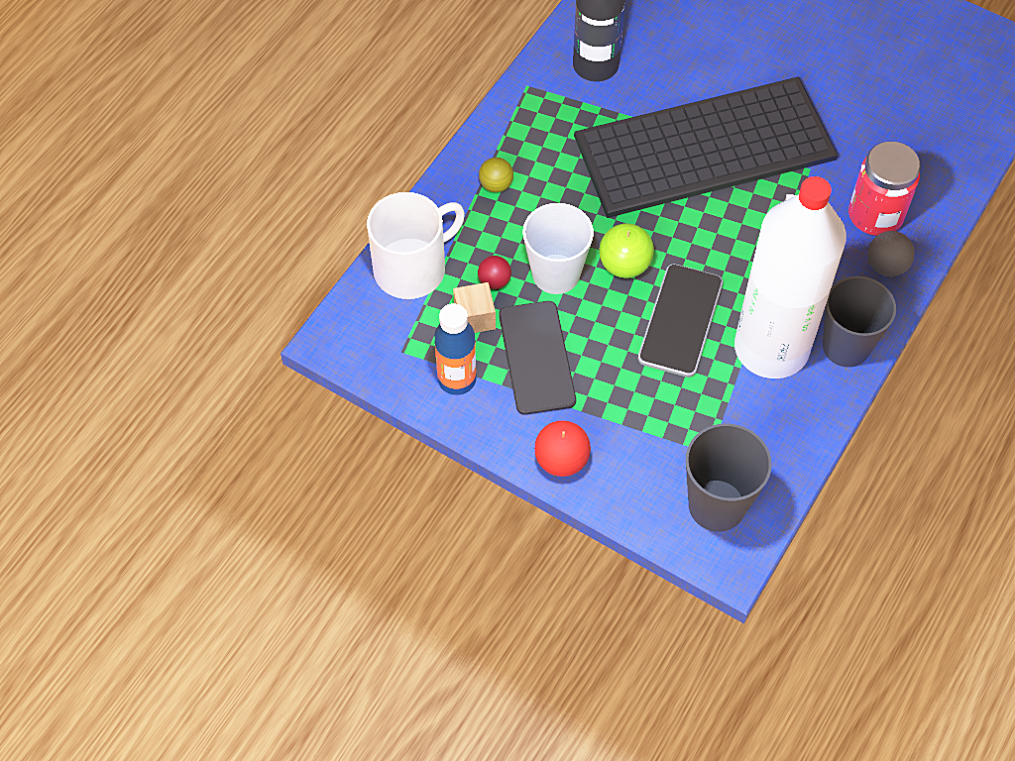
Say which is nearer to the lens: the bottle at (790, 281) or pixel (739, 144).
the bottle at (790, 281)
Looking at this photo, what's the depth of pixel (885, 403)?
275 cm
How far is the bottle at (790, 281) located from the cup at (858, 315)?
22 cm
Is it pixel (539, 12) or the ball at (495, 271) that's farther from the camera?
pixel (539, 12)
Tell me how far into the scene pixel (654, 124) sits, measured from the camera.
203 cm
